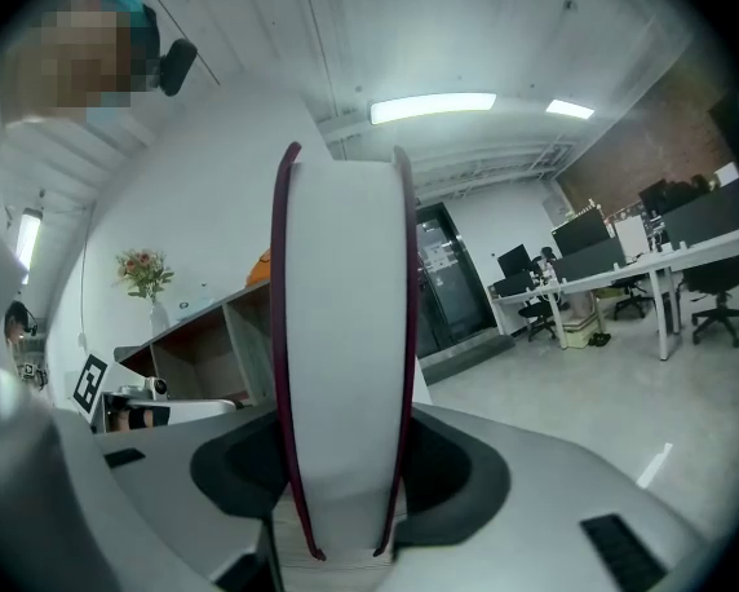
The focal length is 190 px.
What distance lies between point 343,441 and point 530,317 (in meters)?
3.630

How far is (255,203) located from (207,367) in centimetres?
54.3

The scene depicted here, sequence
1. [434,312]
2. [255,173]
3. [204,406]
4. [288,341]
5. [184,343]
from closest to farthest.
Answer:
[288,341] < [204,406] < [184,343] < [255,173] < [434,312]

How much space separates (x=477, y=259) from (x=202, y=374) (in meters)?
3.879

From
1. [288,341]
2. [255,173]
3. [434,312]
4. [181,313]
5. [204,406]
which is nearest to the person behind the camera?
[288,341]

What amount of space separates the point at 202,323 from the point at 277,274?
52.8cm

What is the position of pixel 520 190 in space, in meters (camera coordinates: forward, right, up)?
(3.462, 3.283, 2.294)

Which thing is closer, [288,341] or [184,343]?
[288,341]

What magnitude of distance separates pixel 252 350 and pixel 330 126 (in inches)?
83.40

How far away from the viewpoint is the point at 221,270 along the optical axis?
1.652 ft

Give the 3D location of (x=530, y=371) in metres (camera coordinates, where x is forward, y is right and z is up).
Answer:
(2.073, 2.111, -0.943)

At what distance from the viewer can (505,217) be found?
3380mm

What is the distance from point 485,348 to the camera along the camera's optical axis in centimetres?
297.6

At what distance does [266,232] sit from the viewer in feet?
1.709

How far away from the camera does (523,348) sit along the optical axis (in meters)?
2.639

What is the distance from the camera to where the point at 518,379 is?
6.752ft

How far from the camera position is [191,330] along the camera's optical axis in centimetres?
40.5

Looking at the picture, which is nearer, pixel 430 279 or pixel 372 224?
pixel 372 224

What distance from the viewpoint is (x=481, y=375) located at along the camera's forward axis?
2.525 m

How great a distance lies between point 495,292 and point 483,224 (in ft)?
4.391

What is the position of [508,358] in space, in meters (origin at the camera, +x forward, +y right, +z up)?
(2.594, 2.135, -0.923)

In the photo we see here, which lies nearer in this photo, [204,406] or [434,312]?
[204,406]

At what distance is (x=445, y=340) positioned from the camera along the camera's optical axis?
317.7 centimetres
